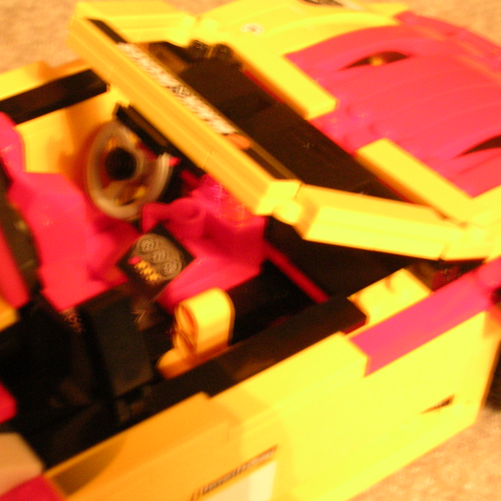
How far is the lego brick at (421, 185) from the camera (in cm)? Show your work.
Edges: (365, 145), (467, 217)
Actual size ~ 2.7 cm
Apparent size = sqrt((467 - 365)**2 + (217 - 145)**2) = 125 px
Focal length ~ 1390 px
Distance from the camera = focal length * actual size / apparent size = 1390 * 2.7 / 125 = 30.0 cm
